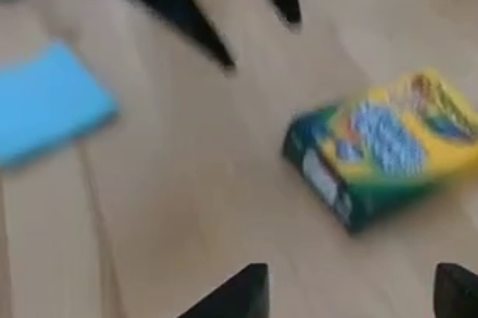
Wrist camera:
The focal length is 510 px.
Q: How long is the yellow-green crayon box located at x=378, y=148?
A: close to 10.5 centimetres
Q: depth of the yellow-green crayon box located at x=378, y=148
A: 27.3 centimetres, roughly.
